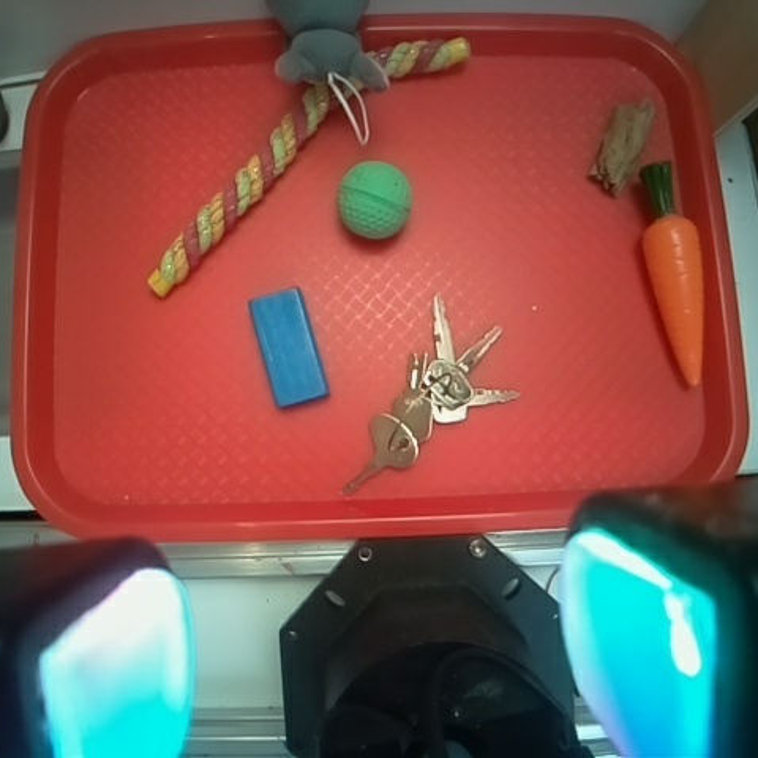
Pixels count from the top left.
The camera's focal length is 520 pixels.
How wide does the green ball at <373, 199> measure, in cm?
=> approximately 4.2cm
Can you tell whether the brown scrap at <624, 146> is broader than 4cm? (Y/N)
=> N
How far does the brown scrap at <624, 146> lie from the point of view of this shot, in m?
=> approximately 0.307m
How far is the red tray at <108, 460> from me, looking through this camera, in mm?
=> approximately 306mm
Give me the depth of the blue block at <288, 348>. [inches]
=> approximately 11.9in
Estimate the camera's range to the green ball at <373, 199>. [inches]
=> approximately 11.3in
